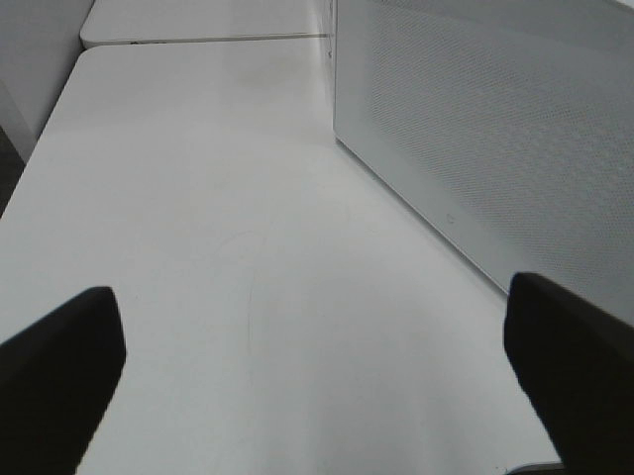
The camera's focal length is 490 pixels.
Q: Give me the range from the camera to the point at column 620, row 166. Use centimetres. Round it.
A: 27
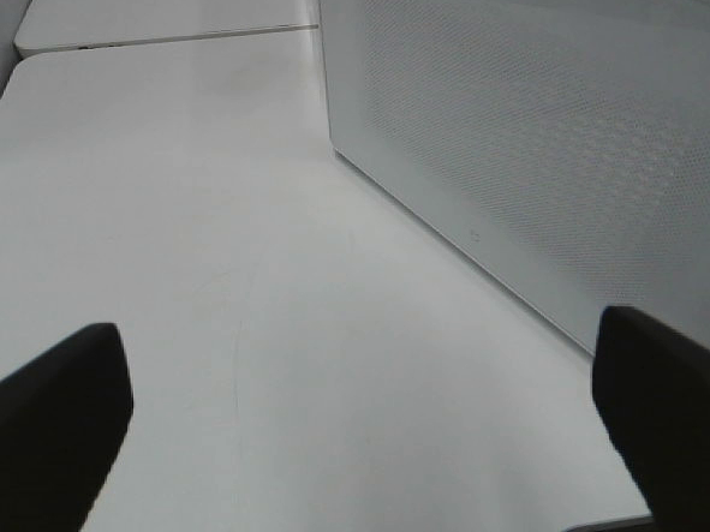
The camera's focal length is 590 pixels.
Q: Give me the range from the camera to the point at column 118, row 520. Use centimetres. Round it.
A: 36
